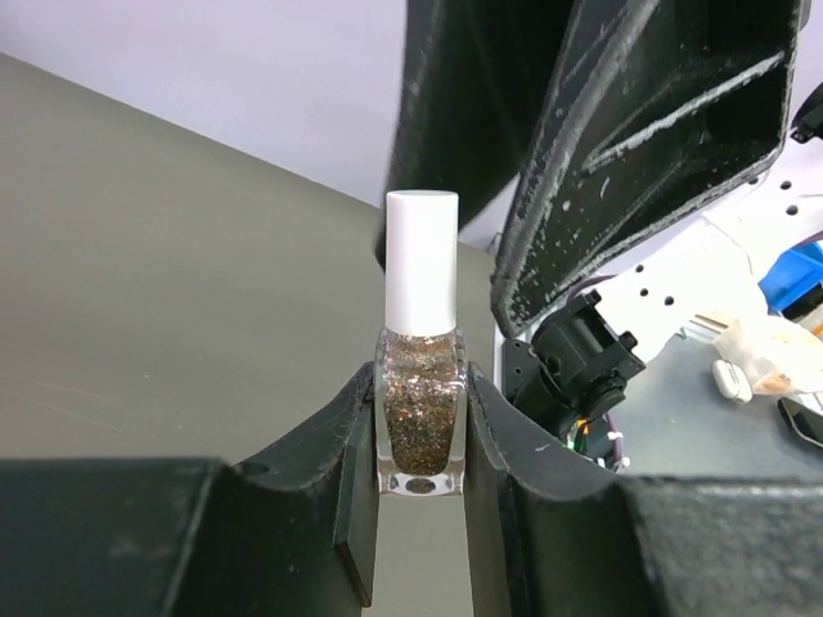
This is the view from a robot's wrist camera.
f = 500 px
Suppose the image is rotated 180 degrees. Which of the white cap at pixel x=421, y=217 or the small bottle at pixel x=421, y=379 would end up nearer the top edge?

the small bottle

Rotate this image 180 degrees: would the small bottle at pixel x=421, y=379 then appear lower than the white cap at pixel x=421, y=217?

no

